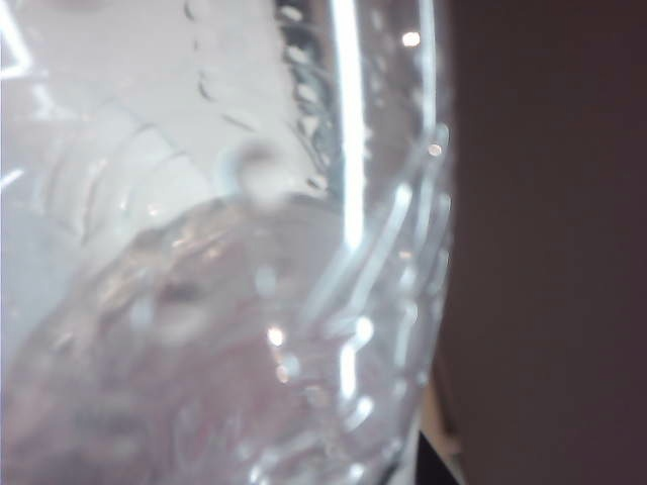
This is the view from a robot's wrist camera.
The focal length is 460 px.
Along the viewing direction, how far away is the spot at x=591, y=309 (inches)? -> 17.6 in
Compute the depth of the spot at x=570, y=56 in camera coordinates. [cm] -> 37.4 cm
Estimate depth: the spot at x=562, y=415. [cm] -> 50.7 cm
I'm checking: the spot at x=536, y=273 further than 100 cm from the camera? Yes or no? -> no
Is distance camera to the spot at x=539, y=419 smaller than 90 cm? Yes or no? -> yes
